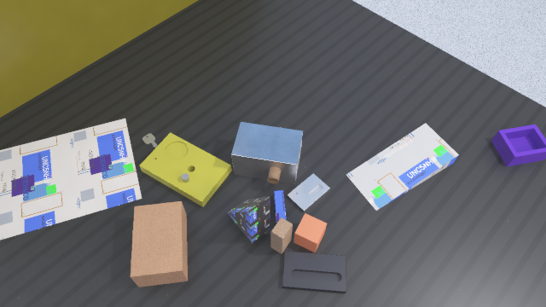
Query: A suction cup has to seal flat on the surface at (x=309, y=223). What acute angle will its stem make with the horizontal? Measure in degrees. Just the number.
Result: 90
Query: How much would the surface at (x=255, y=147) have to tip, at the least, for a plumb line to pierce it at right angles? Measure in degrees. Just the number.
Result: 0
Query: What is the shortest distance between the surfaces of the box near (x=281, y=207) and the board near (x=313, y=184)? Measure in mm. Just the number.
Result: 7
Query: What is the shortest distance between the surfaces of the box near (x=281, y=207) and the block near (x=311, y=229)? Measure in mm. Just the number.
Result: 24
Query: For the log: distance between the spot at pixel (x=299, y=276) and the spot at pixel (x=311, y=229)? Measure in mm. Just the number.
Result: 84
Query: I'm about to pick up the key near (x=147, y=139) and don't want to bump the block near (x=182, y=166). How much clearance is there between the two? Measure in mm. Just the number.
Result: 7
